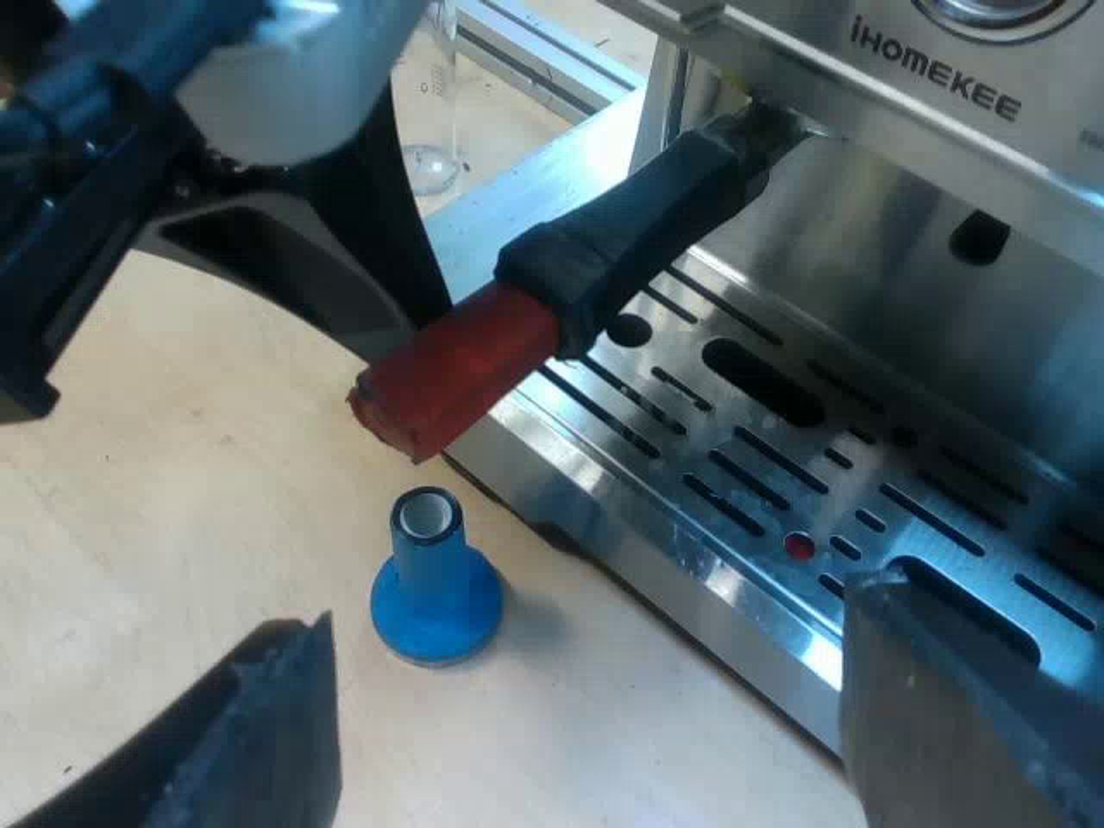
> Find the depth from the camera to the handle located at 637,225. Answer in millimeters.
257 mm.
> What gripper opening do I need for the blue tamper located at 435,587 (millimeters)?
48 mm.
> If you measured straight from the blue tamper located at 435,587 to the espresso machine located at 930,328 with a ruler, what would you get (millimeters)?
208 mm.
